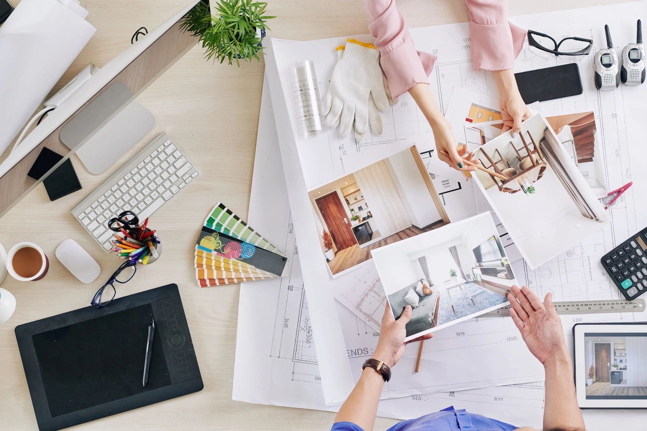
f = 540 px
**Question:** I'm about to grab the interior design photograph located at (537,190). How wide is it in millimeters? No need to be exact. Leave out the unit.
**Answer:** 239

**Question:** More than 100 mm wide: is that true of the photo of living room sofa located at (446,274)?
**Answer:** yep

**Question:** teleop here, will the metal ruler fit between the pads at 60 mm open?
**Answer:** yep

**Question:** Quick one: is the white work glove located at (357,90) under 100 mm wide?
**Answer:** nope

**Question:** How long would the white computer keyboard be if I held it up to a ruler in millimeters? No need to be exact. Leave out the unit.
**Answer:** 270

